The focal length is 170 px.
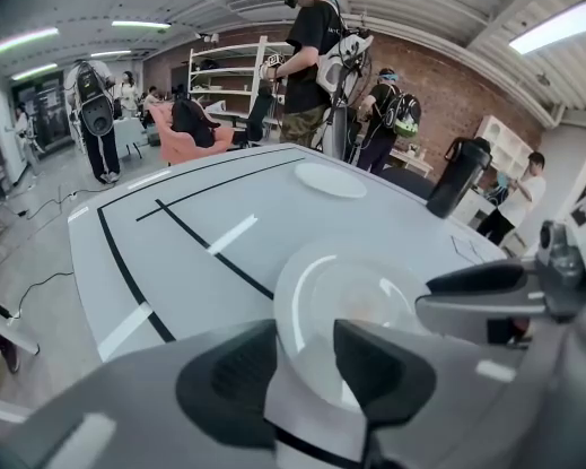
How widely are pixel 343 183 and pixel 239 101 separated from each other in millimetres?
3633

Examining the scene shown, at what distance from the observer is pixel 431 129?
6.303 ft

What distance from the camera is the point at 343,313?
0.380 feet

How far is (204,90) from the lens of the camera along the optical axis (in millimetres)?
2679

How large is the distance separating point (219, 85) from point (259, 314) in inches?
178.46

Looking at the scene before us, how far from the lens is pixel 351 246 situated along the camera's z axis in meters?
0.143

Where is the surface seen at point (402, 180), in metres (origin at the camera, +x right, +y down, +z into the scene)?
(0.518, -0.261, 0.701)

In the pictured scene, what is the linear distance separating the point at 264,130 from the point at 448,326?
385.5 cm

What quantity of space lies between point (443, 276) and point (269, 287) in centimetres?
17.2

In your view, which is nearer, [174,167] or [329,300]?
[329,300]

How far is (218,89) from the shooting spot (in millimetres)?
2693

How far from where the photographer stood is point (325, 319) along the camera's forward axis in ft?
0.364

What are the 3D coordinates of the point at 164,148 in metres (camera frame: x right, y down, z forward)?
(-1.225, -0.808, 1.313)

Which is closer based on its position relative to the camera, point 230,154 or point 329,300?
point 329,300

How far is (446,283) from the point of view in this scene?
12.5 cm

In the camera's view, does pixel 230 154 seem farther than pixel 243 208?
Yes

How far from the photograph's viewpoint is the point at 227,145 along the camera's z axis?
1.585 meters

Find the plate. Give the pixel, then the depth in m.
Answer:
[348,297], 0.123 m
